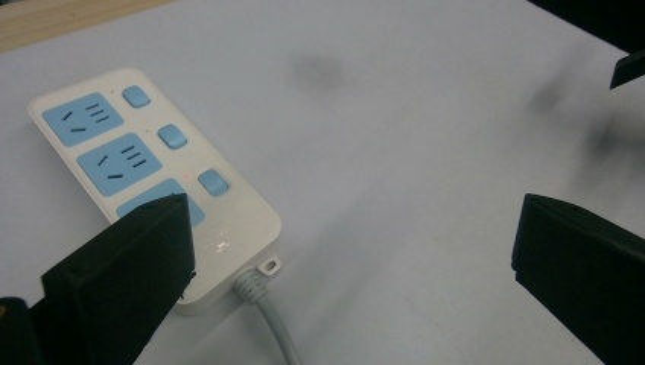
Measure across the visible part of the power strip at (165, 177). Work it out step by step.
Actual size: about 6.9 cm
Edges: (110, 220), (209, 144)
Size in the image = sqrt((209 - 110)^2 + (220 - 144)^2) = 125 px
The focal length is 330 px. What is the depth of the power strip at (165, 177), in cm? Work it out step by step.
Depth = focal length * actual size / size in the image = 330 * 6.9 / 125 = 18.2 cm
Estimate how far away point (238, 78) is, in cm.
28.4
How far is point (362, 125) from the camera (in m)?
0.28
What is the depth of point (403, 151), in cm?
27.7
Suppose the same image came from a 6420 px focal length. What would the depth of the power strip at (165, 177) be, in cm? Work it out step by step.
Depth = focal length * actual size / size in the image = 6420 * 6.9 / 125 = 354.4 cm
